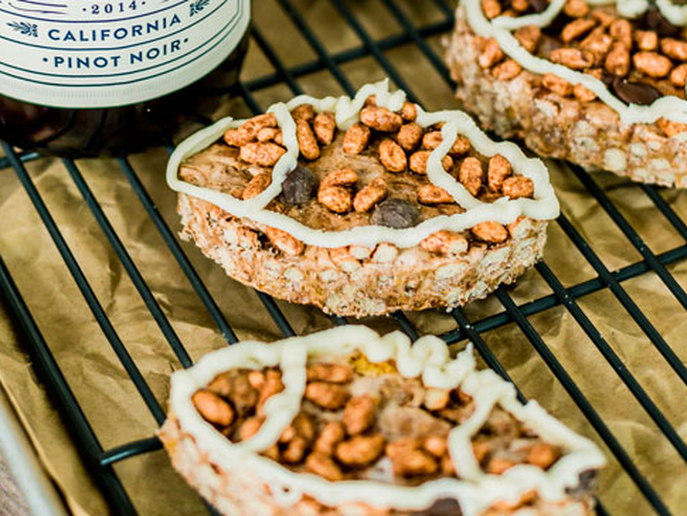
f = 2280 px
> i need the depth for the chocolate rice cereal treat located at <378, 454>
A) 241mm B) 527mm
B)
